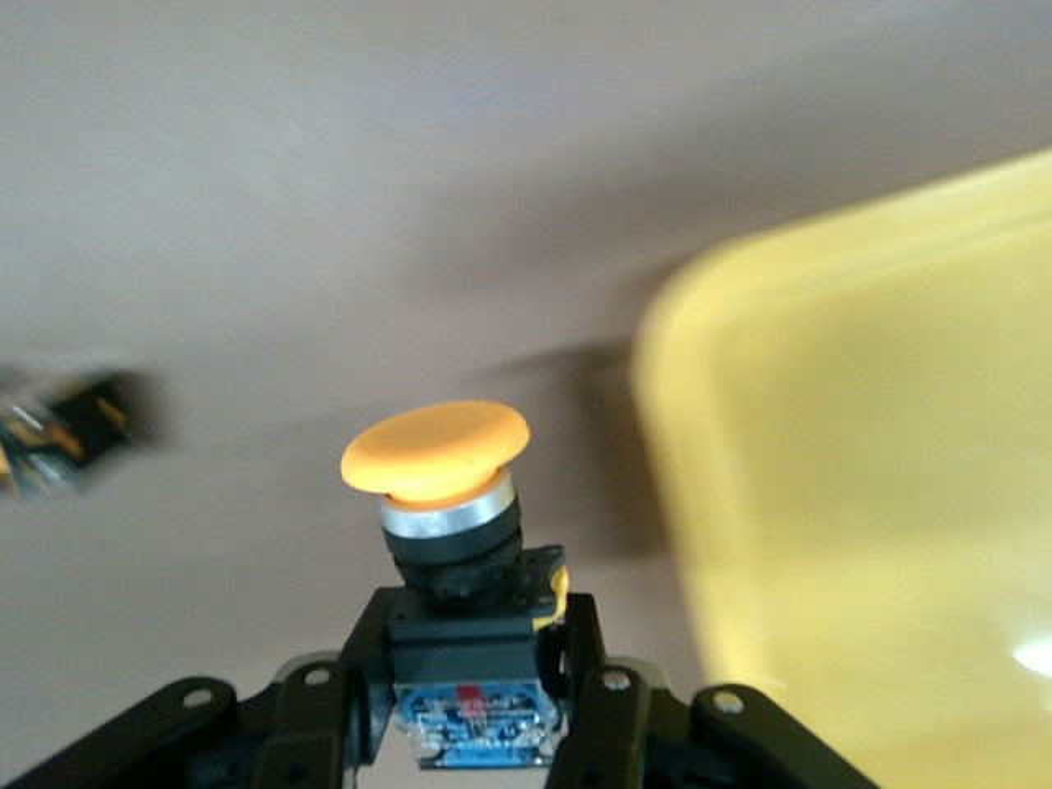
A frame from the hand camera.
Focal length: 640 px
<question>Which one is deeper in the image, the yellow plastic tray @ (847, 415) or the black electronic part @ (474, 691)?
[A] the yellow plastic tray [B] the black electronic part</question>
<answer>A</answer>
